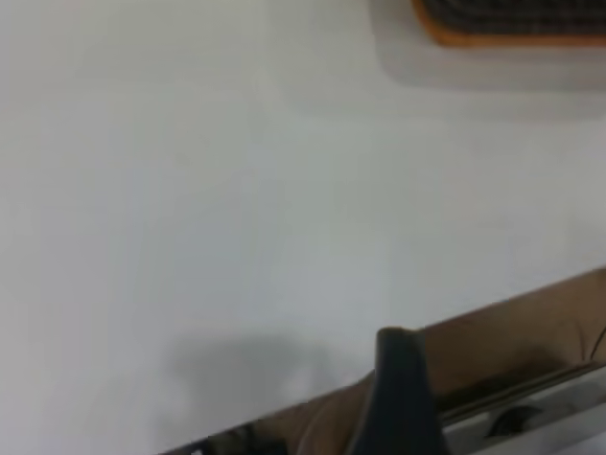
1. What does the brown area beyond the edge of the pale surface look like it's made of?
It could be wood or cardboard, but it's too blurry to be sure.
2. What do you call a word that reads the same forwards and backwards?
It's called a palindrome.
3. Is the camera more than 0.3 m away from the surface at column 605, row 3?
yes
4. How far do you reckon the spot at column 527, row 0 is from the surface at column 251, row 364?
0.365 m
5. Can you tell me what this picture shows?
It's a blurry view of a mostly bare, pale surface, with a dark object with an orange edge at the top right and brown, dark and metallic-looking shapes along the bottom right.
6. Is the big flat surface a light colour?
Yes, it's pale grey or white.
